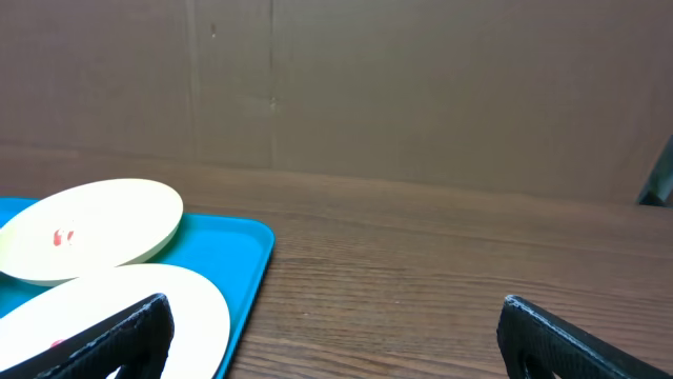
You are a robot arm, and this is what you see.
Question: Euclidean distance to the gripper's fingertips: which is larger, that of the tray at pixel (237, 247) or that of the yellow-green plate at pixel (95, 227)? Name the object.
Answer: The yellow-green plate.

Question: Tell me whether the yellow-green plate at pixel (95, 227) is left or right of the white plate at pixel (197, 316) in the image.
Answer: Left.

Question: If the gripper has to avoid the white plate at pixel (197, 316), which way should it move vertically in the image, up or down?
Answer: Up.

